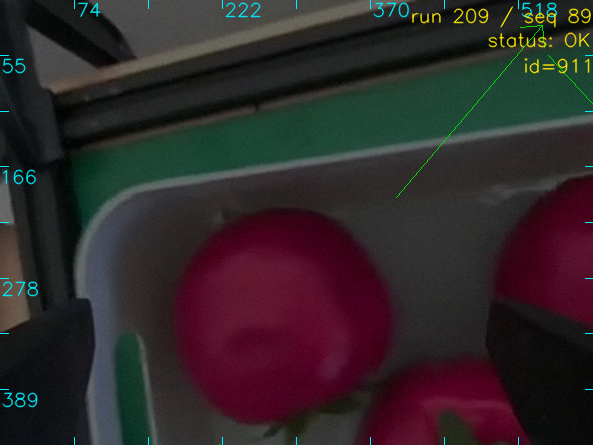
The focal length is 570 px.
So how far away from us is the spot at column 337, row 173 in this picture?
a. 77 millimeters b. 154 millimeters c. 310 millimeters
b
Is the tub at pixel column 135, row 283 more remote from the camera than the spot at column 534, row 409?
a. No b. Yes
b
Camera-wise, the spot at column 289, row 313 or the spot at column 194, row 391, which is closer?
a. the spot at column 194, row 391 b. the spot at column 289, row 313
b
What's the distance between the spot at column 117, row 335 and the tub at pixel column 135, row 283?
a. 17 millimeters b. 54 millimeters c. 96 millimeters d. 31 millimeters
a
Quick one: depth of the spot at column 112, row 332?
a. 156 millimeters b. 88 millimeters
a
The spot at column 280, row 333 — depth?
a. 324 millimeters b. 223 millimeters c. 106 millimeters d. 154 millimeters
d
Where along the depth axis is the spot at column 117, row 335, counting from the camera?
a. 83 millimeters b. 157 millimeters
b
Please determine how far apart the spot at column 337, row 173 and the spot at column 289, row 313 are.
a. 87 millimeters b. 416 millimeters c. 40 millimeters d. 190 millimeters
c
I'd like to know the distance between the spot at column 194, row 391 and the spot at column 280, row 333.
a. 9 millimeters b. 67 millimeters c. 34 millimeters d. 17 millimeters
b
